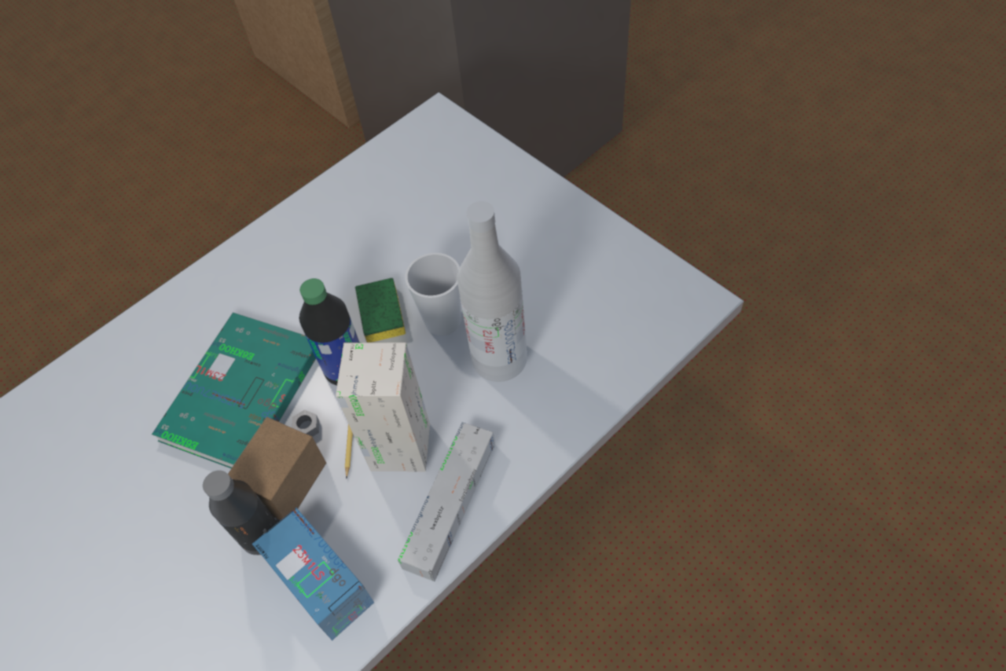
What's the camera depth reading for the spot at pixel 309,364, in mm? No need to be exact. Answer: It's roughly 1197 mm from the lens.
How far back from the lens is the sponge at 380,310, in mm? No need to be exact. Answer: About 1218 mm.
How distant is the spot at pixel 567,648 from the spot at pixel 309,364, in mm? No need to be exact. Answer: Just about 917 mm.
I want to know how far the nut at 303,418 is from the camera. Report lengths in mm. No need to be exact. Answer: It's 1151 mm away.
